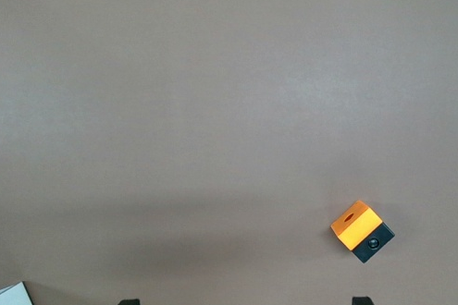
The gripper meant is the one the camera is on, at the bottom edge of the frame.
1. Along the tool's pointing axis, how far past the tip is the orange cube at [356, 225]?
16.2in.
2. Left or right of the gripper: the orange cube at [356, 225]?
Should be right.
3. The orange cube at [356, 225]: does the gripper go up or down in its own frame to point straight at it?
The gripper should go down.
